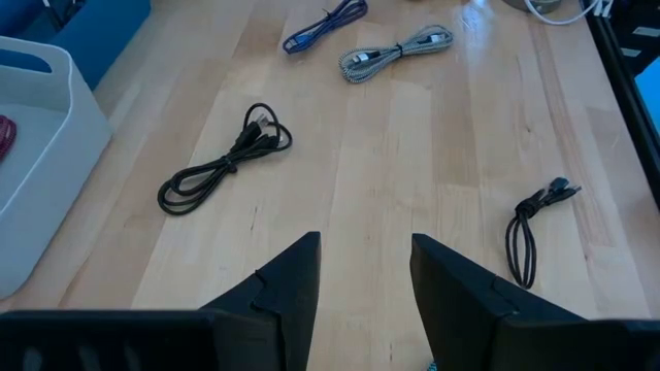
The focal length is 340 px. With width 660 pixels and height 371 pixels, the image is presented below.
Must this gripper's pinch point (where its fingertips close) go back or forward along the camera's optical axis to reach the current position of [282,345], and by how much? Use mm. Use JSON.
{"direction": "back", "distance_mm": 49}

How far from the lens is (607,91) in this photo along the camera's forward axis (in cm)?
41.2

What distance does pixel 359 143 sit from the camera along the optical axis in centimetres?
34.2

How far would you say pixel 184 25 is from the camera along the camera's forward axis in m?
0.41

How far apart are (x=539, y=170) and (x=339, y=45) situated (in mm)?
268

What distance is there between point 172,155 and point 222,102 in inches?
3.07

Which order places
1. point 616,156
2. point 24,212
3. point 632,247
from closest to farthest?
point 24,212
point 632,247
point 616,156

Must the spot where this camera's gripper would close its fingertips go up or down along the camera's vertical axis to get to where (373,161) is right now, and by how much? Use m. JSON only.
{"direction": "up", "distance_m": 0.046}

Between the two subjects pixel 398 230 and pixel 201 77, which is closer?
pixel 398 230

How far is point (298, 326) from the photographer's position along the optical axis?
73 mm

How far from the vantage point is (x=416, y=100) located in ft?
1.24

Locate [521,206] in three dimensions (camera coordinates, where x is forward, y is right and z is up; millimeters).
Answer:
(304, 172, -16)

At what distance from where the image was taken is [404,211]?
0.31 metres

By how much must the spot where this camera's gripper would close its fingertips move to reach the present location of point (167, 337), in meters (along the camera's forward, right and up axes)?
(-0.074, -0.028, 0.003)

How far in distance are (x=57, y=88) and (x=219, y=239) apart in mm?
207

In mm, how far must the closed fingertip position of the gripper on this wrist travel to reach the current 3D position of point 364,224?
192

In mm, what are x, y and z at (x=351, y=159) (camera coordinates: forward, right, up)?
(332, 18, 29)

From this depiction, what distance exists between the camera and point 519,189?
331mm

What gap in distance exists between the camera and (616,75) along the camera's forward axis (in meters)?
0.42

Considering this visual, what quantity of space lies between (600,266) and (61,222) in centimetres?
47.0

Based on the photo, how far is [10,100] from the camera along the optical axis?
0.32m

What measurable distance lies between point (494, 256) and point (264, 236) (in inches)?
8.00

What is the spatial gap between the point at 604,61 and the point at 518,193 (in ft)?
0.91

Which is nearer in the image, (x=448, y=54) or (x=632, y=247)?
(x=632, y=247)

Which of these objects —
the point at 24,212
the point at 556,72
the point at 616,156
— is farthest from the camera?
the point at 556,72

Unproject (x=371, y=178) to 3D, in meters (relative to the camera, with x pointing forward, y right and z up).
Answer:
(0.323, 0.037, 0.010)
